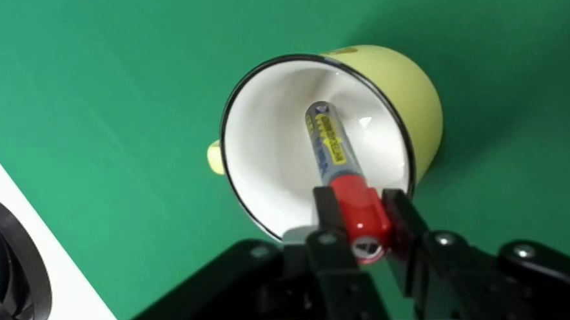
How far away from the viewer does the mug near 415,105 sit? No need to be exact.
=> Approximately 22 cm.
Straight-line distance, the surface at 501,44 to the surface at 142,14? No need to be exact.
=> Close to 24 cm.
In this image, is the marker over 50 cm away from the camera? Reply YES or NO.
=> NO.
